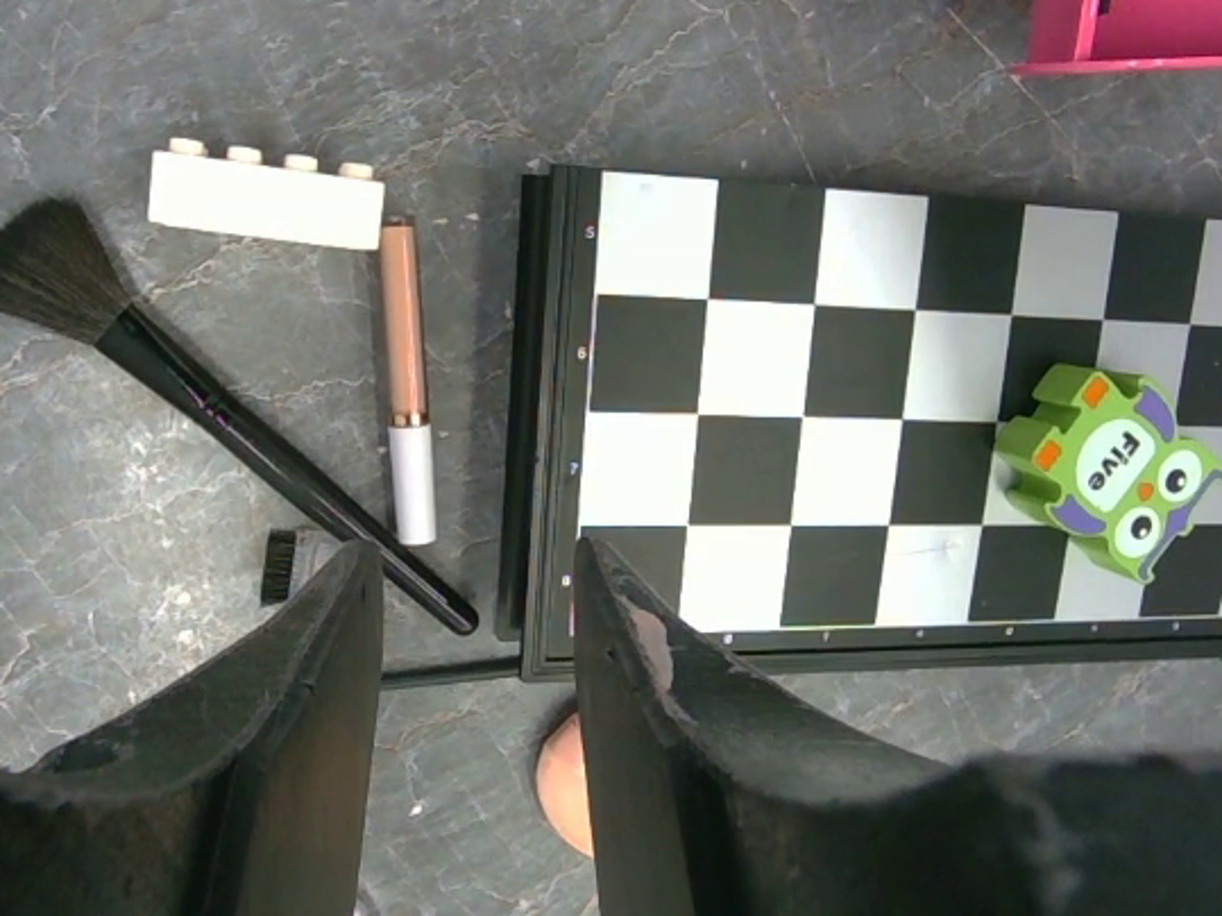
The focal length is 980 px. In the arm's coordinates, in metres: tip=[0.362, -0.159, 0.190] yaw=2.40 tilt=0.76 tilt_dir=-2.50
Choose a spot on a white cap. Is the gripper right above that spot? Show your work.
White cap: pixel (413, 511)
Spot straight below the gripper: (379, 422)
Offset right in the image ≈ 0.010 m
Offset up in the image ≈ -0.027 m
Image right, in the arm's axes = (cos(yaw), sin(yaw)) = (cos(2.40), sin(2.40)) = (-0.737, 0.675)
Image up, in the arm's axes = (-sin(yaw), cos(yaw)) = (-0.675, -0.737)
Move = offset right × image right + offset up × image up = 0.010 × (-0.737, 0.675) + (-0.027) × (-0.675, -0.737) = (0.011, 0.027) m
Goal = tip + move = (0.362, -0.159) + (0.011, 0.027) = (0.373, -0.132) m
Distance to move = √(0.011² + 0.027²) = 0.029 m
Lined up (within 0.02 m)? 0.029 ≥ 0.02, so no
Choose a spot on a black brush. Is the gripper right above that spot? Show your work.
Black brush: pixel (53, 284)
Spot straight below the gripper: (379, 422)
Offset right in the image ≈ -0.094 m
Offset up in the image ≈ 0.045 m
Image right, in the arm's axes = (cos(yaw), sin(yaw)) = (cos(2.40), sin(2.40)) = (-0.737, 0.675)
Image up, in the arm's axes = (-sin(yaw), cos(yaw)) = (-0.675, -0.737)
Move = offset right × image right + offset up × image up = -0.094 × (-0.737, 0.675) + 0.045 × (-0.675, -0.737) = (0.039, -0.097) m
Goal = tip + move = (0.362, -0.159) + (0.039, -0.097) = (0.401, -0.256) m
Distance to move = √(0.039² + (-0.097)²) = 0.105 m
Lined up (within 0.02 m)? 0.105 ≥ 0.02, so no
